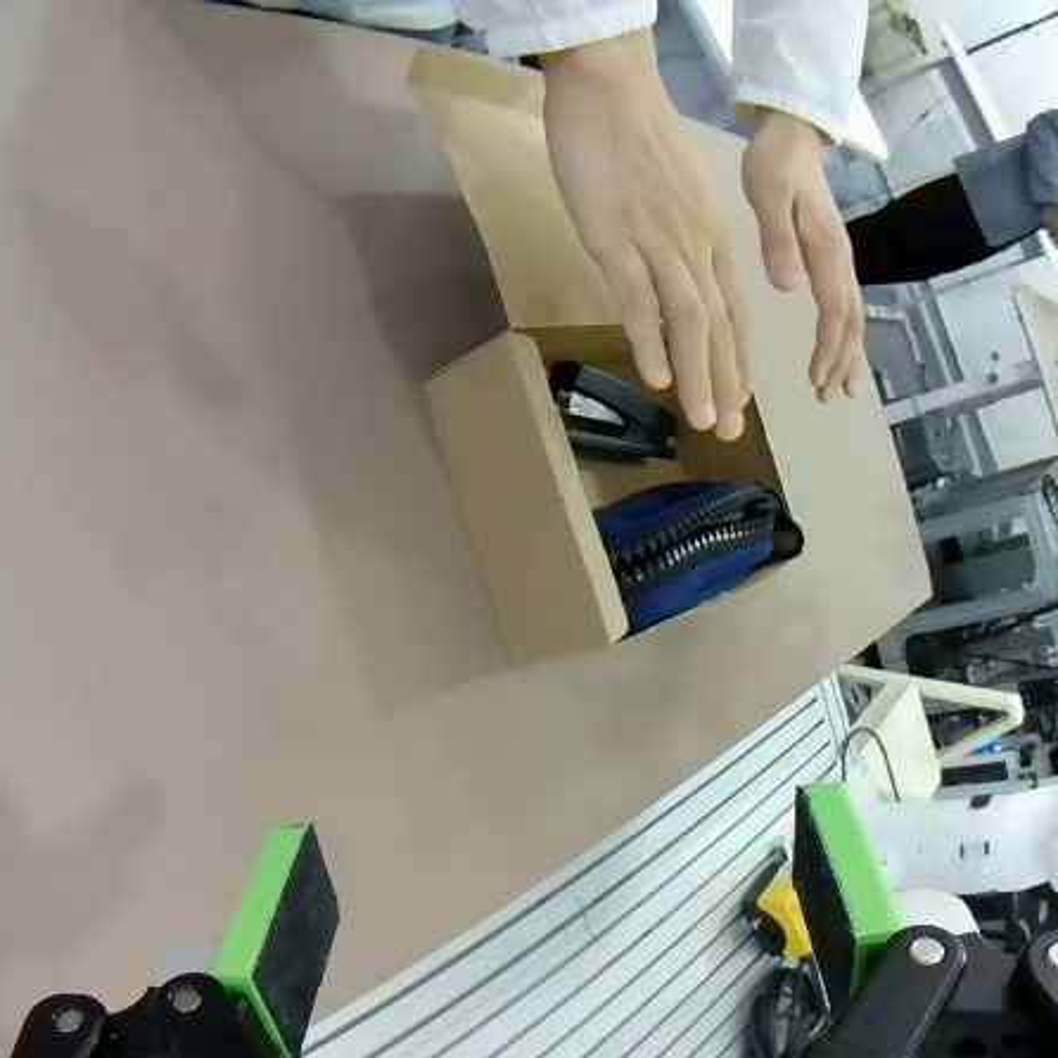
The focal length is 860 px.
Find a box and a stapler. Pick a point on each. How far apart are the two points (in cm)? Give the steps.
Box: pixel (527, 496), depth ~ 47.3 cm
Stapler: pixel (617, 425), depth ~ 60.8 cm
Difference across the image ~ 8.9 cm
Depth difference = 60.8 - 47.3 = 13.5 cm
Straight-line distance = sqrt(difference across the image**2 + depth difference**2) = sqrt(8.9**2 + 13.5**2) = 16.2 cm
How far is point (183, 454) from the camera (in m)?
0.393
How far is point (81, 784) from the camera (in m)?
0.330
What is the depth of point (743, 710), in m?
0.672
